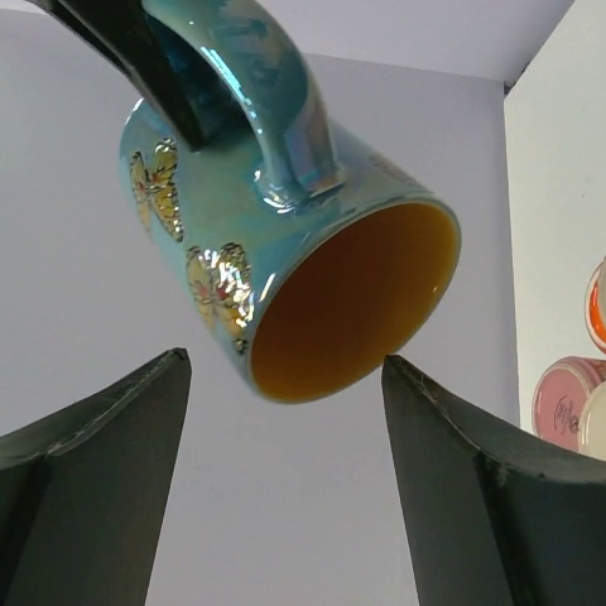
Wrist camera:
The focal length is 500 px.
1. Which side of the gripper jaws is the mug seen at [340, 293] on in the image, right or left?
right
2. From the viewpoint of the camera, is the handle seen at [246, 47] to the right or left of the mug seen at [340, 293]?
left
3. Does moving the handle seen at [246, 47] to where the mug seen at [340, 293] is mean moving it farther from the camera or closer to the camera?
farther
4. Relative to the photo, should the mug seen at [340, 293] be pushed down or up so it arrives at the handle seen at [246, 47]?
up
